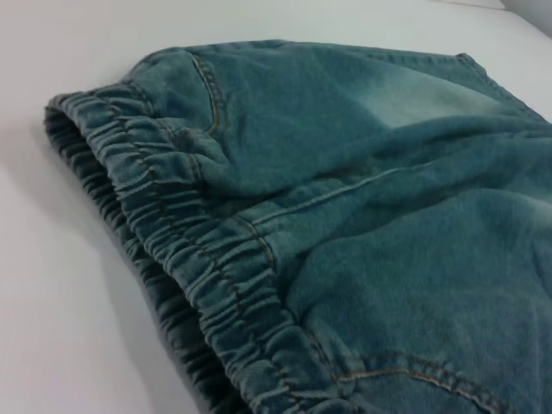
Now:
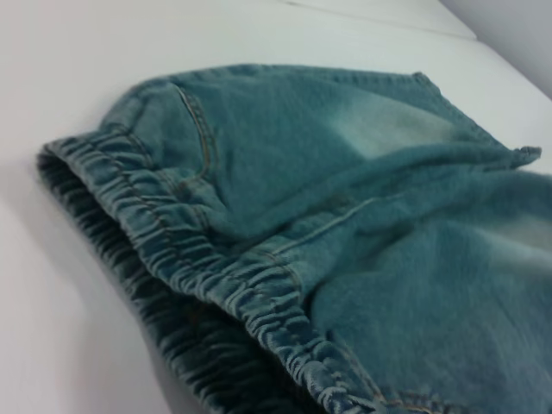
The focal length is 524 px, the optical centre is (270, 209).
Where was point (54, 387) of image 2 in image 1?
out of view
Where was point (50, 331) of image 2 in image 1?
[69, 364]
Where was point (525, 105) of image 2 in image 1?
out of view
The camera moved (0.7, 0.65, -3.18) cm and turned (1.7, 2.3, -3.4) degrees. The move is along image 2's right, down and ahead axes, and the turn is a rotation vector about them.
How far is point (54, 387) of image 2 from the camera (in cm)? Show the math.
Same point in image 1: out of view, so can't triangulate
Depth by eye ≈ 20.3 cm
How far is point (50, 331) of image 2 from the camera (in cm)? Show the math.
Same point in image 1: (69, 364)
Lens distortion: small
With the camera's turn undone = (69, 364) rotated by (-1.7, -2.3, 3.4) degrees = (33, 371)
Shift in y = 371 - 331 = 40 px
Pixels from centre = 371 - 209 = 162 px
Depth = (focal length * move down - pixels from centre * move ahead) / shift = (524 * 0.65 - 162 * (-3.18)) / 40 = (340.6 - (-515.16)) / 40 = 855.76 / 40 = 21.4 cm
